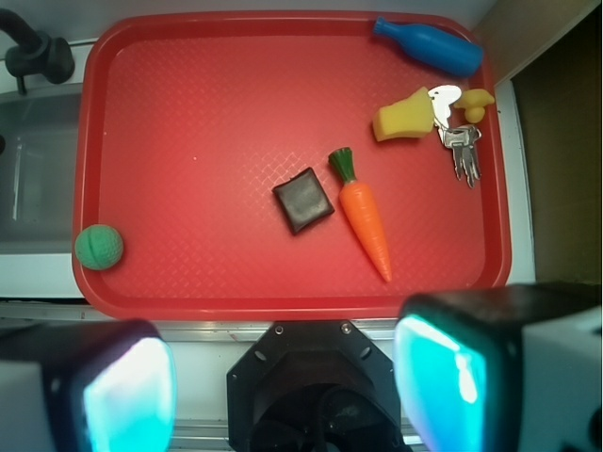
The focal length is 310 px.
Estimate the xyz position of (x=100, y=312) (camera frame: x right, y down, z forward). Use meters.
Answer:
(-0.182, 0.080, 0.295)

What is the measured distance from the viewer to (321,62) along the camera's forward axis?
1.030 feet

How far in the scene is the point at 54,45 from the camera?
0.288 meters

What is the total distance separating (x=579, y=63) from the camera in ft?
0.767

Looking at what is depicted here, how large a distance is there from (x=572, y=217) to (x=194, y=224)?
1.142 feet

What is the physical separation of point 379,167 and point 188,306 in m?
0.224

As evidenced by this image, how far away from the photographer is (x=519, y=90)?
0.311 metres

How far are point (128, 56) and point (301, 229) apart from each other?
0.256m

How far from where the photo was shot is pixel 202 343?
29.4 centimetres

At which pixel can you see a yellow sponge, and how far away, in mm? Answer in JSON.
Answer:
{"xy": [406, 119], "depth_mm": 285}

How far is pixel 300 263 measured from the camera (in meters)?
0.294

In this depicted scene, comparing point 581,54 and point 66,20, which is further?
point 66,20

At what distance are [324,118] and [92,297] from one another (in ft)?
0.913

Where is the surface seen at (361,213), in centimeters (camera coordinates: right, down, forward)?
(6.9, -1.6, 28.6)

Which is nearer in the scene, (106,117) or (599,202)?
(599,202)

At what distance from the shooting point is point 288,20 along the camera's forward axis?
304mm

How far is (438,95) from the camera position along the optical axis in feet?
0.991

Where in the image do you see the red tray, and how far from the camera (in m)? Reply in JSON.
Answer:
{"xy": [188, 85], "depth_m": 0.309}
